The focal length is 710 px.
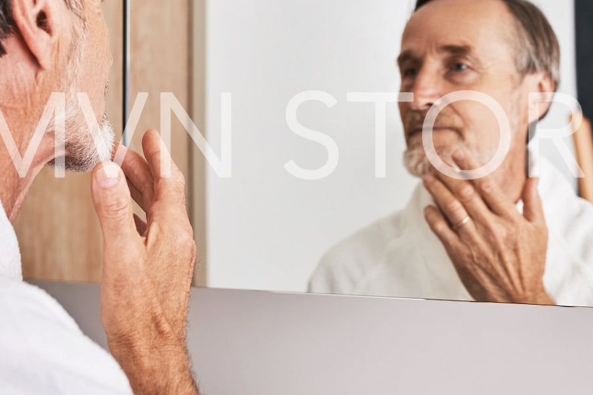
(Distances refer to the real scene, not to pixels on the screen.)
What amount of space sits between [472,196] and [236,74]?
354 millimetres

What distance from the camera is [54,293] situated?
47.2 inches

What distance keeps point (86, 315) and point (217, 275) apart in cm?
31

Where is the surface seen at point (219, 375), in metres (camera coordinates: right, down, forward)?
(-0.11, 0.26, 1.07)

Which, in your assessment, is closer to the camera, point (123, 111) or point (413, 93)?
point (413, 93)

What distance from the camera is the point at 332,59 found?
2.89 ft

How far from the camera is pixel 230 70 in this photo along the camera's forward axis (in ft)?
3.15

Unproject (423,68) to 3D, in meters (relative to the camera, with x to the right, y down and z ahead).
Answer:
(0.15, -0.15, 0.83)

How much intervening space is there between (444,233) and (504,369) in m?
0.18

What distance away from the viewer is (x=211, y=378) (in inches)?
42.4

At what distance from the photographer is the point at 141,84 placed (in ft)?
3.37

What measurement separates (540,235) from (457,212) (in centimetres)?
9

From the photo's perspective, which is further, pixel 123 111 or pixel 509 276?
pixel 123 111

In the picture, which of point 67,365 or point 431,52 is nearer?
point 67,365

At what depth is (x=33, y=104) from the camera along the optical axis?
770mm

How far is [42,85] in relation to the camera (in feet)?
2.55

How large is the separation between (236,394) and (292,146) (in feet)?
1.26

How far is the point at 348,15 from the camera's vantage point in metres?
0.87

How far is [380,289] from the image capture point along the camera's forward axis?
90 cm

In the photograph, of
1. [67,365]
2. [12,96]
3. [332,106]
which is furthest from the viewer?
[332,106]

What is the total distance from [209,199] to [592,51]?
516 mm

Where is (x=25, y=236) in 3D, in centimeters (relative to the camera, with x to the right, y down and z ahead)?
(-43, 6, 114)

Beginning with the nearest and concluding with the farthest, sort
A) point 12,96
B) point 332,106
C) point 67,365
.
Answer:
point 67,365
point 12,96
point 332,106
